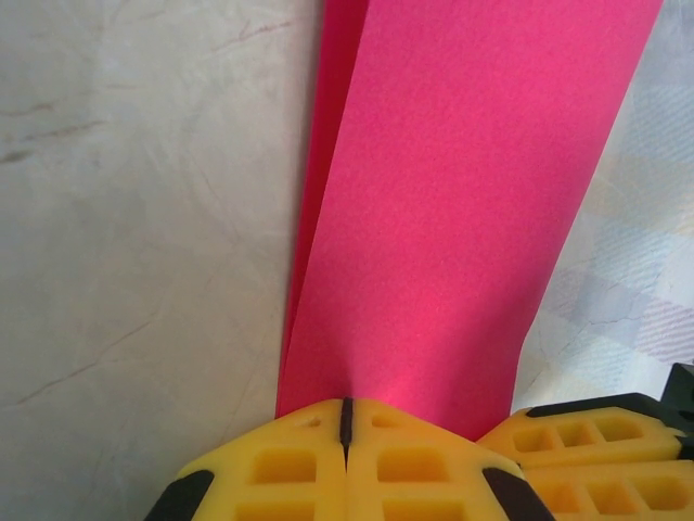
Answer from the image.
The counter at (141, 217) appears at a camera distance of 2 inches.
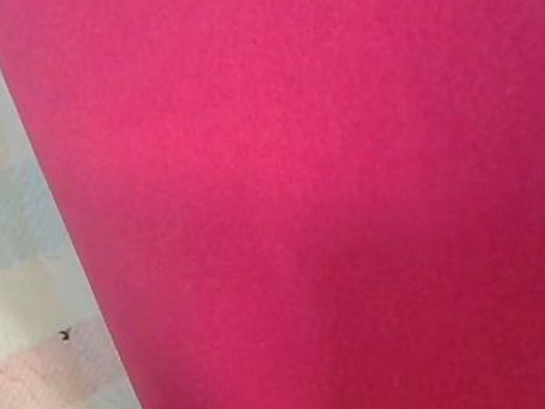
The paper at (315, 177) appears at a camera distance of 3 inches.
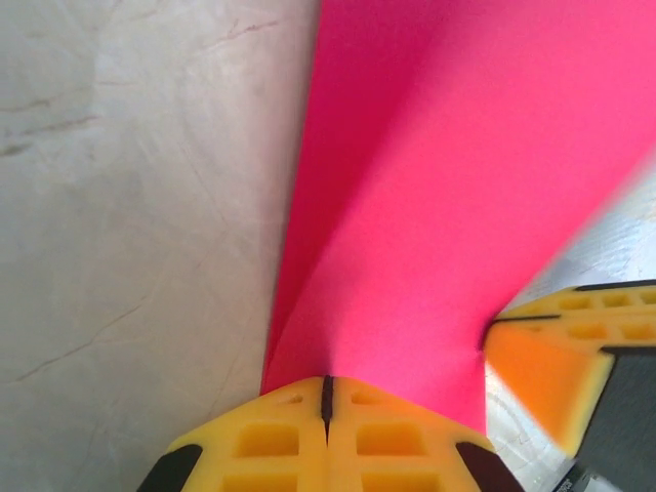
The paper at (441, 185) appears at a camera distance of 3 inches.
